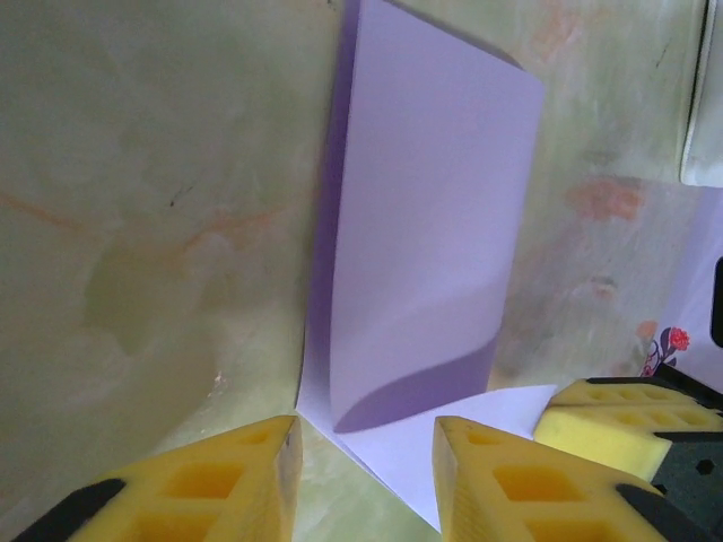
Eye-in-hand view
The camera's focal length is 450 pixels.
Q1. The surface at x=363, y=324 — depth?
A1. 12.5 cm.

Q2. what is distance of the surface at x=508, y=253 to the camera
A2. 17.9 cm.

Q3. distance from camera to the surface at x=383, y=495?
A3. 16.6 cm.

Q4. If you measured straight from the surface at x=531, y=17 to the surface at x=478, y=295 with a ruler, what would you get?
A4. 9.8 cm.

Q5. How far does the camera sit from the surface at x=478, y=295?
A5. 16.4 cm.

